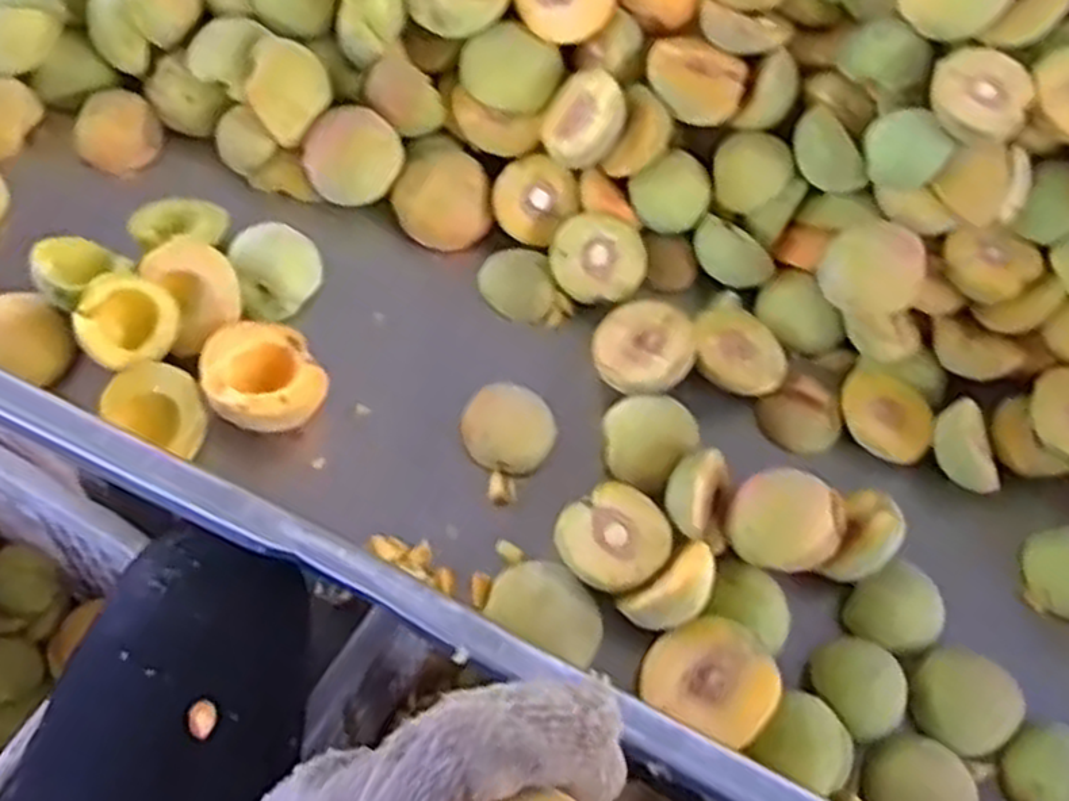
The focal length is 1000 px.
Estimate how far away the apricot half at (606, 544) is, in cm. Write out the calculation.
Edges: (573, 501), (651, 578)
Actual size ≈ 6.0 cm
Size in pixels = √((651 - 573)² + (578 - 501)²) = 110 px
Distance from the camera = focal length × actual size / size in pixels = 1000 × 6.0 / 110 = 54.5 cm
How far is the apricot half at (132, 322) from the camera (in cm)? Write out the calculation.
Edges: (70, 320), (180, 320)
Actual size ≈ 6.0 cm
Size in pixels = 180 - 70 = 110 px
Distance from the camera = focal length × actual size / size in pixels = 1000 × 6.0 / 110 = 54.5 cm
